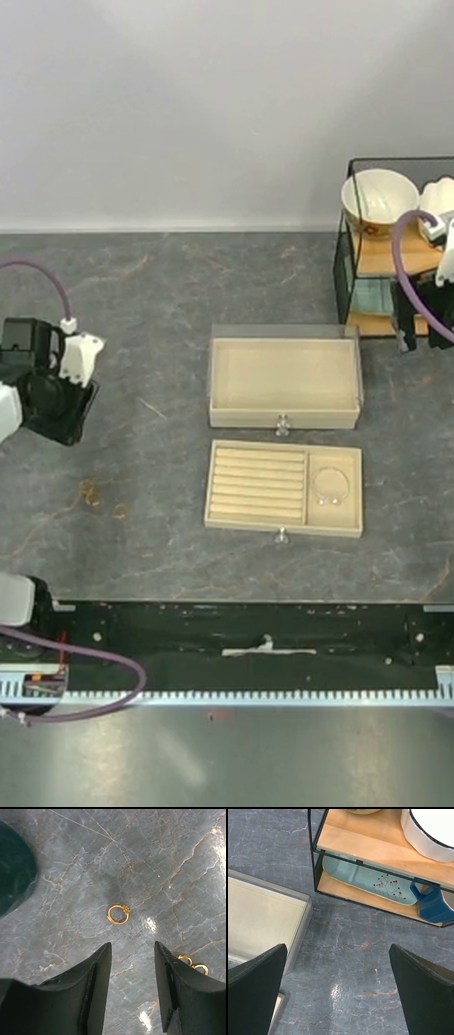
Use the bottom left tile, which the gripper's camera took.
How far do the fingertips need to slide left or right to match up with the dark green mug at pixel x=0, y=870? 91 mm left.
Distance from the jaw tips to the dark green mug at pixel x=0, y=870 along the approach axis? 28 mm.
